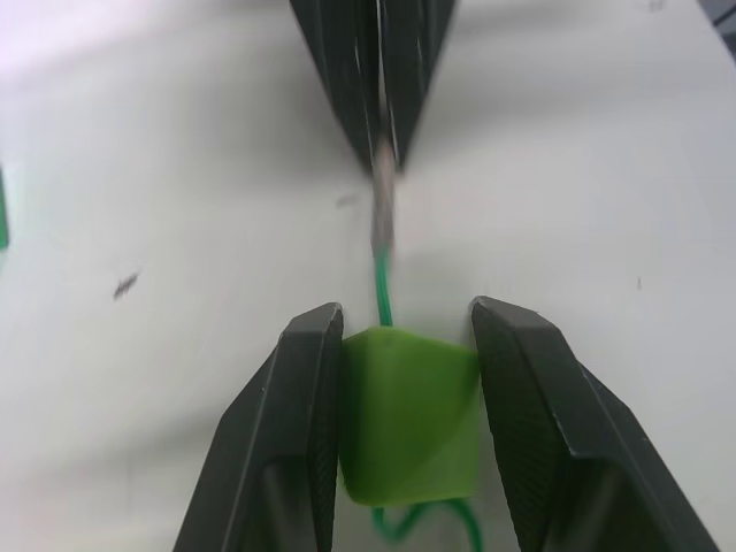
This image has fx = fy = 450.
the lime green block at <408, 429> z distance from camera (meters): 0.081
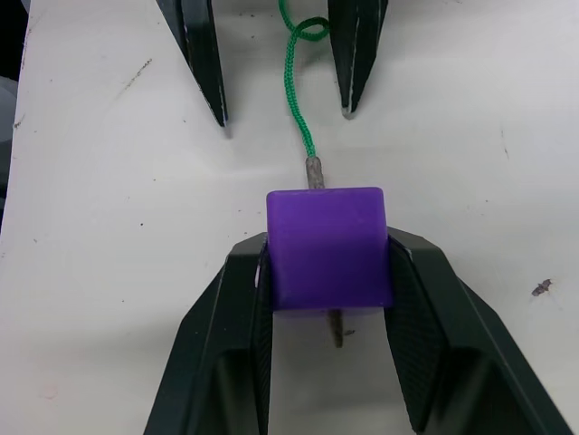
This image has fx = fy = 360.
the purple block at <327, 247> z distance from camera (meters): 0.080
